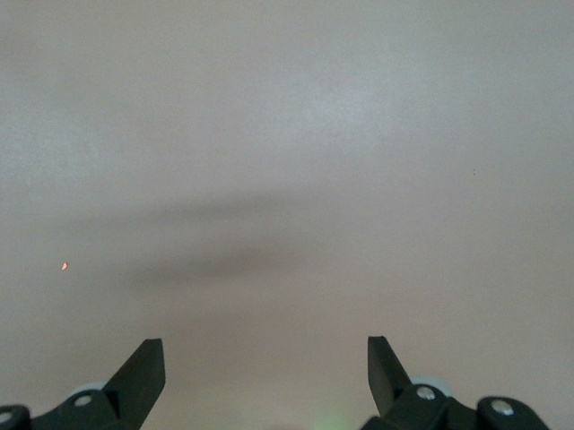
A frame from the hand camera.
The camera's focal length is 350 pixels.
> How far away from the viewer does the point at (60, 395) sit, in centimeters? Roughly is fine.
67 centimeters
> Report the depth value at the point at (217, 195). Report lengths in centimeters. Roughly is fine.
60 centimeters
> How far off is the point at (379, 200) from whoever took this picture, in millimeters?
599 millimeters
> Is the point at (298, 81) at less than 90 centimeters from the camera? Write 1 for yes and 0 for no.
1
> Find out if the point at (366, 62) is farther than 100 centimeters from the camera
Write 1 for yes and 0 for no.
0
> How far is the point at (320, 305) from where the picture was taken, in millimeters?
637 millimeters
